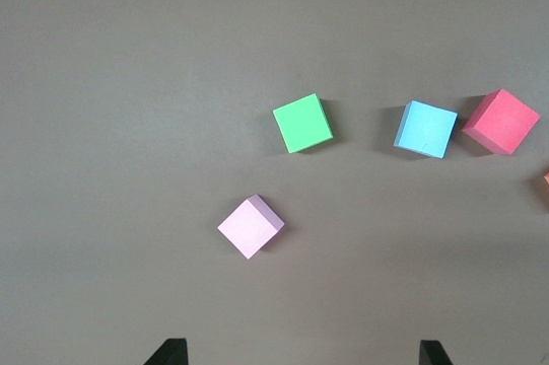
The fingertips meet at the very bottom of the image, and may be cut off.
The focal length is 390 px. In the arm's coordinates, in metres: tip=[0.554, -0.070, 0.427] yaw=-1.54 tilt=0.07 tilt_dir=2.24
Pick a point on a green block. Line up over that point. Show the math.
Green block: pixel (300, 119)
Going straight down, the gripper lands at: (336, 219)
Gap right in the picture ≈ -0.043 m
Gap up in the picture ≈ 0.140 m
Picture right, in the arm's axes = (cos(yaw), sin(yaw)) = (cos(-1.54), sin(-1.54)) = (0.031, -1.000)
Picture up, in the arm's axes = (-sin(yaw), cos(yaw)) = (1.000, 0.031)
Move = gap right · picture right + gap up · picture up = -0.043 · (0.031, -1.000) + 0.140 · (1.000, 0.031) = (0.139, 0.047) m
Target = tip + move = (0.554, -0.070) + (0.139, 0.047) = (0.693, -0.023) m
Length of the move = √(0.139² + 0.047²) = 0.147 m
Lined up already (within 0.02 m)? 0.147 ≥ 0.02, so no
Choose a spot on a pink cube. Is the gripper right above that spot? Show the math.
Pink cube: pixel (501, 121)
Going straight down, the gripper lands at: (336, 219)
Gap right in the picture ≈ 0.214 m
Gap up in the picture ≈ 0.133 m
Picture right, in the arm's axes = (cos(yaw), sin(yaw)) = (cos(-1.54), sin(-1.54)) = (0.031, -1.000)
Picture up, in the arm's axes = (-sin(yaw), cos(yaw)) = (1.000, 0.031)
Move = gap right · picture right + gap up · picture up = 0.214 · (0.031, -1.000) + 0.133 · (1.000, 0.031) = (0.140, -0.210) m
Target = tip + move = (0.554, -0.070) + (0.140, -0.210) = (0.694, -0.280) m
Length of the move = √(0.140² + (-0.210)²) = 0.252 m
Lined up (within 0.02 m)? 0.252 ≥ 0.02, so no
